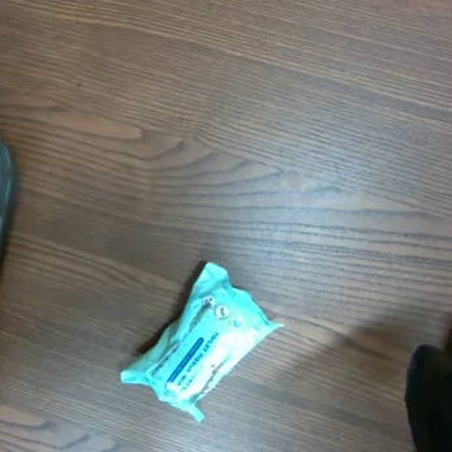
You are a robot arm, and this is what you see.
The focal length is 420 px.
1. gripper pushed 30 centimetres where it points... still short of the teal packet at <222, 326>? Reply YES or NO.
NO
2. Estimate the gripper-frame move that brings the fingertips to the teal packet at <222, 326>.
Using the gripper's own axes, the move from the fingertips to the teal packet at <222, 326> is 3.6 centimetres to the right, 16.6 centimetres down and 20.9 centimetres forward.
